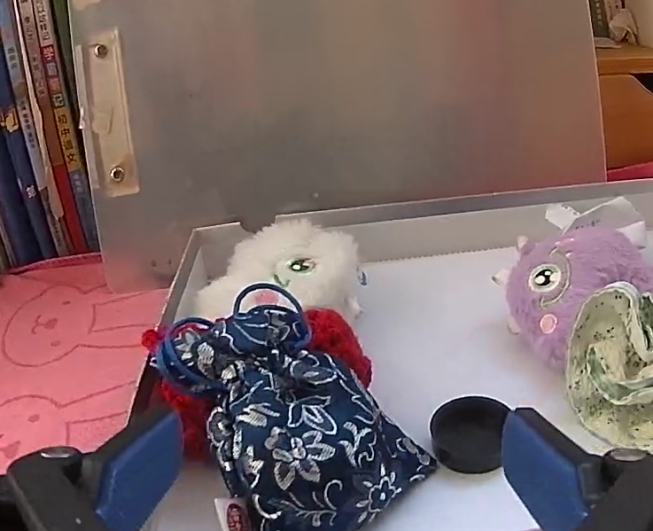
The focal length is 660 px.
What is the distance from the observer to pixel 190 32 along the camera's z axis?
368 millimetres

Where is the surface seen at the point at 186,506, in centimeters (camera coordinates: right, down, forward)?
(-5.3, 9.0, 23.3)

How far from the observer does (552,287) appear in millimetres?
278

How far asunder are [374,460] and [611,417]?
10.0 centimetres

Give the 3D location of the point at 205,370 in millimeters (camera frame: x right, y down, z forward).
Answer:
(-41, 35, 218)

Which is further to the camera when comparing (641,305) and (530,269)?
(530,269)

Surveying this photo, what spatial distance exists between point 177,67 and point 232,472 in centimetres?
25.0

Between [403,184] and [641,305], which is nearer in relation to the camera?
[641,305]

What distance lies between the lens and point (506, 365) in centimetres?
28.5

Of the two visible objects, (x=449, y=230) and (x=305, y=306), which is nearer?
(x=305, y=306)

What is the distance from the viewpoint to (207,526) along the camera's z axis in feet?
0.739

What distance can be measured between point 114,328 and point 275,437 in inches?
7.16

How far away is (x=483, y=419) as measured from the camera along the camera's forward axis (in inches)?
9.77

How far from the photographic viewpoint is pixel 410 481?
8.95 inches

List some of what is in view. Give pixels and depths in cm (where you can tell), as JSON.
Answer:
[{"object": "lilac furry plush toy", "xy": [576, 280]}, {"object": "white furry plush toy", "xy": [297, 267], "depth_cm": 30.0}, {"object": "dark navy cloth drawstring pouch", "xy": [297, 426], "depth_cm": 21.1}]

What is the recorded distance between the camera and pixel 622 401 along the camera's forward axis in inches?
9.12

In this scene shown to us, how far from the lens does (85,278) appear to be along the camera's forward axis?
0.398 m

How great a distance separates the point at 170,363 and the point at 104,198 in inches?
7.55
